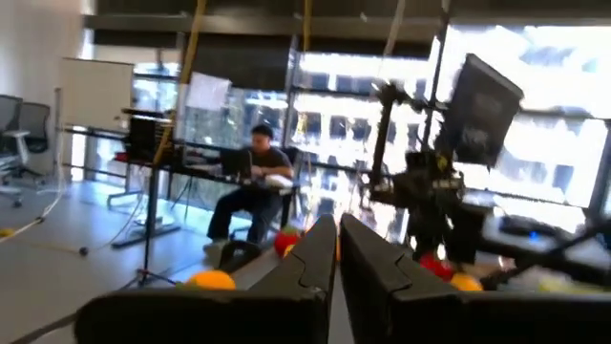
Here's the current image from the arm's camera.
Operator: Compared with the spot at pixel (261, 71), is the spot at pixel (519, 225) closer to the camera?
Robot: Yes.
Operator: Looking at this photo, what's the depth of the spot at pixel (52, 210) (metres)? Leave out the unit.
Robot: 3.21
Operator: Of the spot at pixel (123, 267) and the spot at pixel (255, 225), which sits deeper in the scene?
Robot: spot at pixel (255, 225)
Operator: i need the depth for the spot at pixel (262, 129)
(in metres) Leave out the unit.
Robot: 2.85
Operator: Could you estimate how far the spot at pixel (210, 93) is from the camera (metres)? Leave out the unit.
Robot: 3.42
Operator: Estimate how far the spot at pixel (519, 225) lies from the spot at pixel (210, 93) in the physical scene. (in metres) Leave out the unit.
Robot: 3.17
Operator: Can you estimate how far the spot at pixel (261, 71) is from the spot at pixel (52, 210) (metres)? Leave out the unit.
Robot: 2.68
